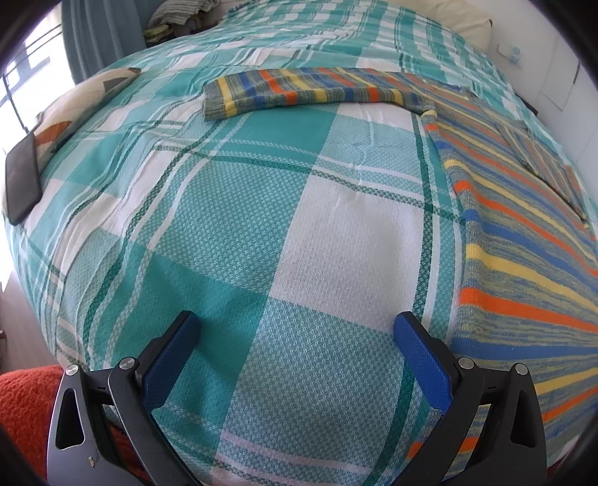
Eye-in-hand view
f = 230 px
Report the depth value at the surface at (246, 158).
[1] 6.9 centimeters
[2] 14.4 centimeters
2
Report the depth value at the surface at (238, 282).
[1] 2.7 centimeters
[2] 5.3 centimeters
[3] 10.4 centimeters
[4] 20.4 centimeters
3
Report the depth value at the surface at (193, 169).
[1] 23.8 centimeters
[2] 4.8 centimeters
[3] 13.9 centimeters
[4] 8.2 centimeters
3
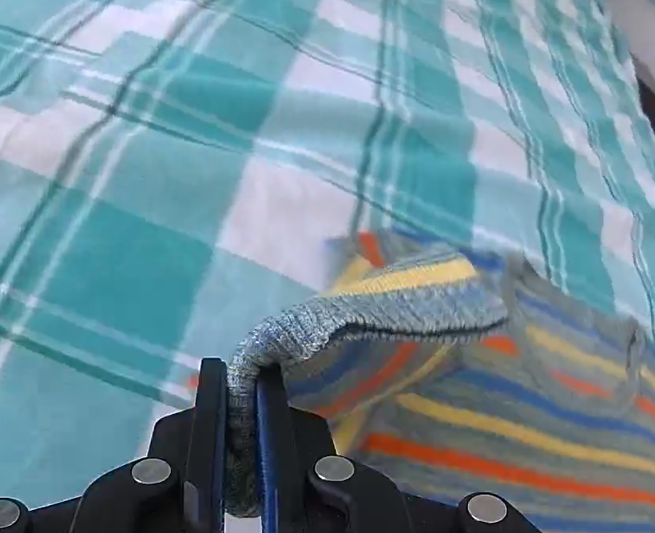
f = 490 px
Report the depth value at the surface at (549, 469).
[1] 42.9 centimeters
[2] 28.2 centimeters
2
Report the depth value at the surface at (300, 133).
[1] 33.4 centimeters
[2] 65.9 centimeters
1
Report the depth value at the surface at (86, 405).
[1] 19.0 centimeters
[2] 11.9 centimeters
1
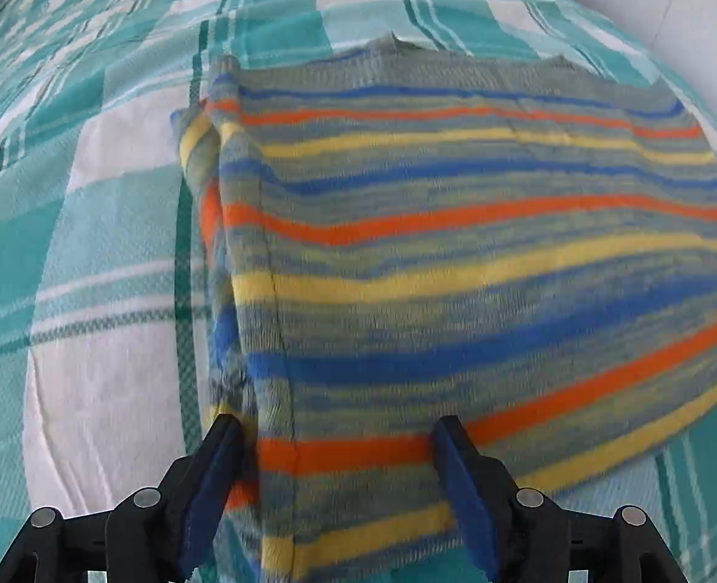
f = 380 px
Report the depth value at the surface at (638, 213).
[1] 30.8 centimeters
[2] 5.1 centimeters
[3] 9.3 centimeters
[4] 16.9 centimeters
4
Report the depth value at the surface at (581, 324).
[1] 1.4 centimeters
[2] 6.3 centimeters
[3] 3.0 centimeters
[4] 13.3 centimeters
4
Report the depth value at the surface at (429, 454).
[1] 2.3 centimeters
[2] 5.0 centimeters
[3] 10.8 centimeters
3
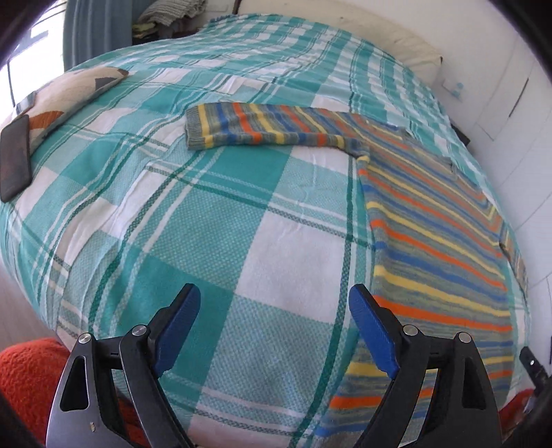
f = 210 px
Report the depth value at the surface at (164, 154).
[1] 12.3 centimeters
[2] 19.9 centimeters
2
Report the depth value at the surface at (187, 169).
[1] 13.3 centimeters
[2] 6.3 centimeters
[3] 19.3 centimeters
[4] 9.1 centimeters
3
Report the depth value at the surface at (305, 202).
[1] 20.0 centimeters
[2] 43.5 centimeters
1
